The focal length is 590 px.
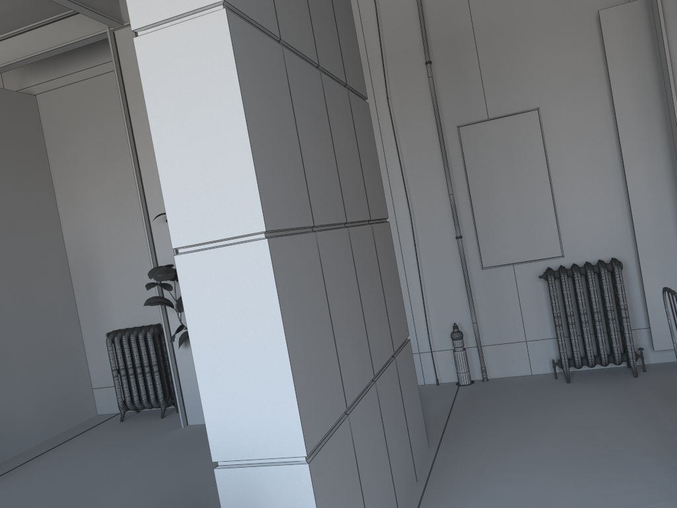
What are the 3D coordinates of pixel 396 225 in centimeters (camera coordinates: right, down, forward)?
(55, -28, 561)

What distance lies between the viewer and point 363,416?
279cm

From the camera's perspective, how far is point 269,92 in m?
2.31

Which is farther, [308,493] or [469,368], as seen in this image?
[469,368]

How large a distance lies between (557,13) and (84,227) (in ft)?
17.5

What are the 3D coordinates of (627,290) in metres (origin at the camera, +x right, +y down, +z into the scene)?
(2.50, 0.32, 5.06)

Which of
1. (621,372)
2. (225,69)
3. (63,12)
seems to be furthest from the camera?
(63,12)

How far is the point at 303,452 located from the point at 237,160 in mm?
1069

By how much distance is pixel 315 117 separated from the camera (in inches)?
111

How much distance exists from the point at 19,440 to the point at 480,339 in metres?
4.61

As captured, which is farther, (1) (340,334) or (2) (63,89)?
(2) (63,89)

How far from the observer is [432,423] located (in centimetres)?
456

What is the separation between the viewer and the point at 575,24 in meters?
5.01

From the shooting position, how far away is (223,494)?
7.28ft

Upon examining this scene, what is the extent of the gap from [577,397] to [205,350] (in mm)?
3407

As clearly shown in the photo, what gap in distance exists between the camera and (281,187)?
7.48ft

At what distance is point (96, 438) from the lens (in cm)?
583

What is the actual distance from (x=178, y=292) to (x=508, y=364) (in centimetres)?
318

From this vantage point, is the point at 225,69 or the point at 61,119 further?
the point at 61,119

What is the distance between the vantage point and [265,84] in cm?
229

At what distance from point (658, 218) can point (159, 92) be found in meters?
4.22

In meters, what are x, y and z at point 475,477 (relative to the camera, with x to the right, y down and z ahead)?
(0.81, 1.33, 3.49)

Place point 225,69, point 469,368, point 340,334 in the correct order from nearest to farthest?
point 225,69 → point 340,334 → point 469,368
